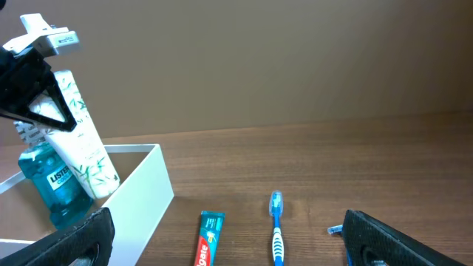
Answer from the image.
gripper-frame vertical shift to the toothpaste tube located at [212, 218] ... 178 mm down
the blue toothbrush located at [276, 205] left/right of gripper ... Right
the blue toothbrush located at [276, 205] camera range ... 332 mm
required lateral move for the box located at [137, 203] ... Left
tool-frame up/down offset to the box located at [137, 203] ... 135 mm down
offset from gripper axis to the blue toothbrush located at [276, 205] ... 58 mm right, 159 mm down
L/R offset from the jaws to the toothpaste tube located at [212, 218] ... 32 mm left
